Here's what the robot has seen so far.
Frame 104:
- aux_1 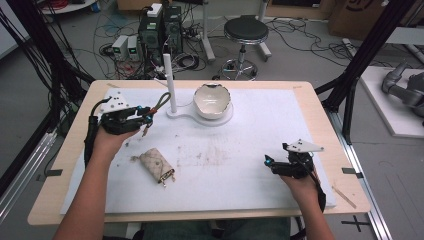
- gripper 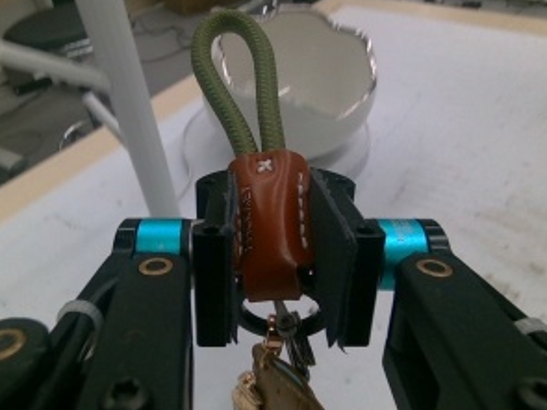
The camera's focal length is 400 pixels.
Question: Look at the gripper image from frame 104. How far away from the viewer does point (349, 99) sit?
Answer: ~33 cm

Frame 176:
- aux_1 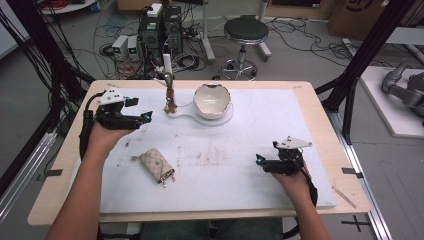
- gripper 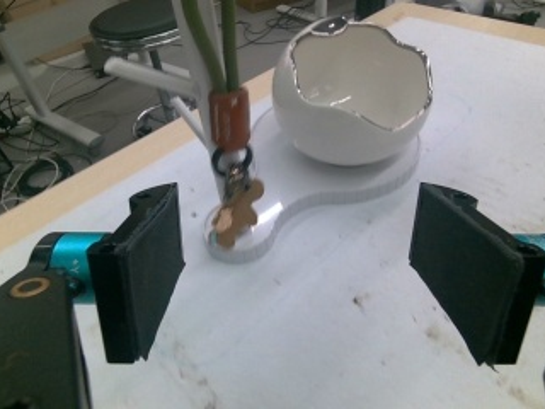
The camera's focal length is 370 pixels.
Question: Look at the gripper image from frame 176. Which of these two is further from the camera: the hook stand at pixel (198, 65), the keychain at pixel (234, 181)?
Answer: The keychain

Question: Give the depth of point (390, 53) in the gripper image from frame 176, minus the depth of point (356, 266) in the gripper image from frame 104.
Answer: 26 cm

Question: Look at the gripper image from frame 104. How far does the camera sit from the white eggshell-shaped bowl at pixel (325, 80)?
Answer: ~34 cm

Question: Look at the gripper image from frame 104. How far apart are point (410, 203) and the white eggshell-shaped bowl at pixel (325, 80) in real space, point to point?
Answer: ~12 cm

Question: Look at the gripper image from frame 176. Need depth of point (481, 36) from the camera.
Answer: ~54 cm

